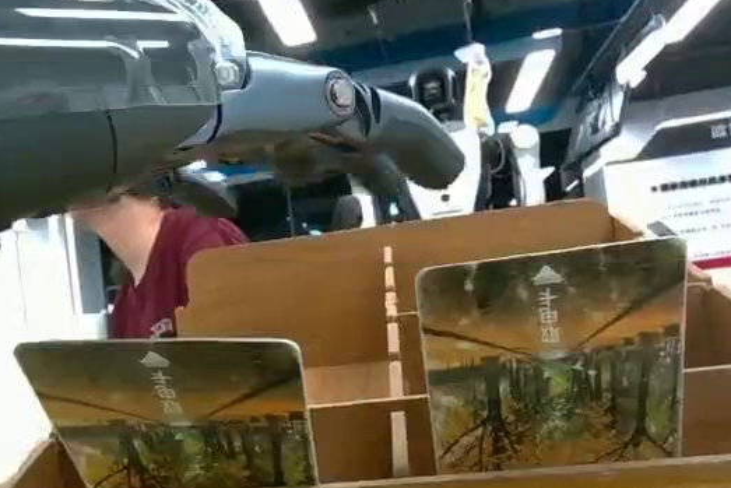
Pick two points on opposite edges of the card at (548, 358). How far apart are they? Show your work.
Real size ~ 4.2 cm
Endpoints: (427, 371), (683, 345)
Size in pixels = sqrt((683 - 427)**2 + (371 - 345)**2) = 257 px
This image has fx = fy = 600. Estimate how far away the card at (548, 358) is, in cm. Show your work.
Depth = focal length * real size / size in pixels = 600 * 4.2 / 257 = 9.8 cm
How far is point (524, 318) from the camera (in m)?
0.10
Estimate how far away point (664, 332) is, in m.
0.10
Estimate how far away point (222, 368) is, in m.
0.09
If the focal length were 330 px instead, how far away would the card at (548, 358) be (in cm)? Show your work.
Depth = focal length * real size / size in pixels = 330 * 4.2 / 257 = 5.4 cm
